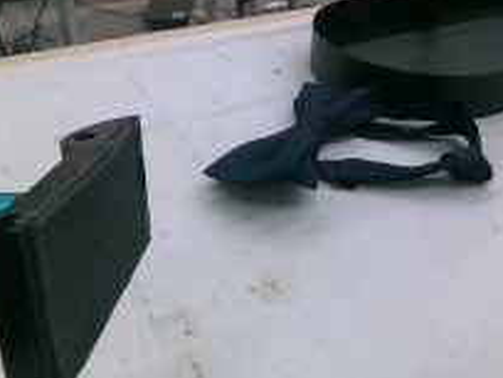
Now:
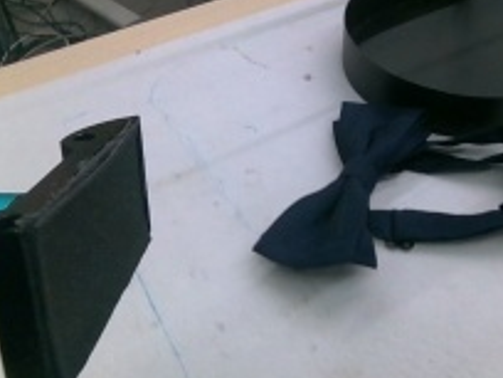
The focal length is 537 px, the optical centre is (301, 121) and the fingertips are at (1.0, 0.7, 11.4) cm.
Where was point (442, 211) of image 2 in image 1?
[386, 162]
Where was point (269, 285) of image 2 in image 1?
[216, 207]
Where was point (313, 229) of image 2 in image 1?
[261, 160]
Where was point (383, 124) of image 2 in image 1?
[339, 96]
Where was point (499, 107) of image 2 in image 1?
[447, 87]
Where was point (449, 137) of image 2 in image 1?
[399, 108]
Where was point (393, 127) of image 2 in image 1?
[348, 97]
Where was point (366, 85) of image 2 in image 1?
[327, 71]
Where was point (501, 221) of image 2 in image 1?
[439, 165]
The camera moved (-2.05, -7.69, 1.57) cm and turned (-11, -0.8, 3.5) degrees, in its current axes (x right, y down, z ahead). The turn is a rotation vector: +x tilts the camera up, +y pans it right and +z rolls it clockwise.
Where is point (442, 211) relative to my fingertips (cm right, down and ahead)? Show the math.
In image 1: (386, 162)
Lens distortion: small
With the camera's turn undone = (386, 162) rotated by (11, 0.8, -3.5) degrees = (393, 53)
Shift in y = 53 - 211 = -158 px
Pixels from centre = 53 - 121 = -68 px
Depth = (focal length × move down - pixels from centre × move ahead) / shift = (537 × (-7.69) - (-68) × 1.57) / (-158) = (-4129.53 - (-106.76)) / (-158) = -4022.77 / (-158) = 25.5 cm
Right of the camera = (x - centre x) × depth / focal length = (442 - 301) × 25.5 / 537 = 6.7 cm
Down from the camera = (y - centre y) × depth / focal length = (211 - 121) × 25.5 / 537 = 4.3 cm
Offset = (right, down, depth) - fingertips = (6.7, 4.3, 25.5) - (1.0, 0.7, 11.4) = (5.7, 3.6, 14.1) cm
Between the fingers? no
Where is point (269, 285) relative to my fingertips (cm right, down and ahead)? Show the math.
In image 1: (216, 207)
Lens distortion: small
With the camera's turn undone = (216, 207) rotated by (11, 0.8, -3.5) degrees = (227, 108)
Shift in y = 108 - 285 = -177 px
Pixels from centre = 108 - 121 = -13 px
Depth = (focal length × move down - pixels from centre × move ahead) / shift = (537 × (-7.69) - (-13) × 1.57) / (-177) = (-4129.53 - (-20.41)) / (-177) = -4109.12 / (-177) = 23.2 cm
Right of the camera = (x - centre x) × depth / focal length = (269 - 301) × 23.2 / 537 = -1.4 cm
Down from the camera = (y - centre y) × depth / focal length = (285 - 121) × 23.2 / 537 = 7.1 cm
Offset = (right, down, depth) - fingertips = (-1.4, 7.1, 23.2) - (1.0, 0.7, 11.4) = (-2.4, 6.4, 11.8) cm
Between the fingers? no
